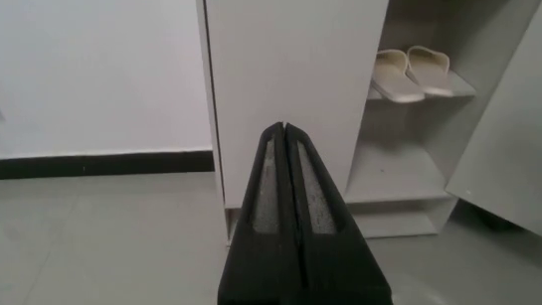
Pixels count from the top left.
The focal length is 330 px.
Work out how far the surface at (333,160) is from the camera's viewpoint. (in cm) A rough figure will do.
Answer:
Its depth is about 65 centimeters.
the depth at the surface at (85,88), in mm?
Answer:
Roughly 794 millimeters.
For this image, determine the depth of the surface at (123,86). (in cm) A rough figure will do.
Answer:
Estimated at 80 centimeters.
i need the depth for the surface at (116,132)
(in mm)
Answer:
The depth is 879 millimeters.
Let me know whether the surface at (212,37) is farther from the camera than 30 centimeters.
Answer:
yes
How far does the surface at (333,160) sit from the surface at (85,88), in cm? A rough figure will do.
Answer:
roughly 63 centimeters
